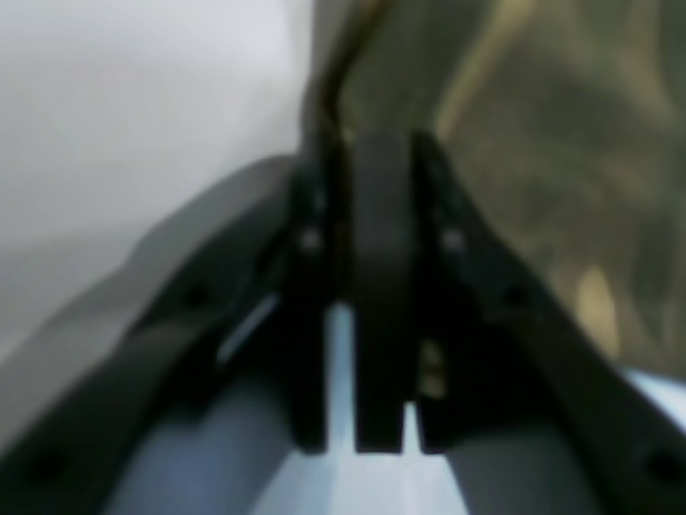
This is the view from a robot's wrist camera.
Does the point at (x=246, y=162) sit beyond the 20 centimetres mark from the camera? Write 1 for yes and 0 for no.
0
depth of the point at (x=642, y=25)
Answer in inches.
5.3
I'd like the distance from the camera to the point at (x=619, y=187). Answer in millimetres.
132
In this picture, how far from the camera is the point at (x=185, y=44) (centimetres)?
11.1
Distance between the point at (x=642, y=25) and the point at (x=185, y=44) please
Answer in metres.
0.082
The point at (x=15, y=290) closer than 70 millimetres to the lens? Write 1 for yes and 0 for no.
0
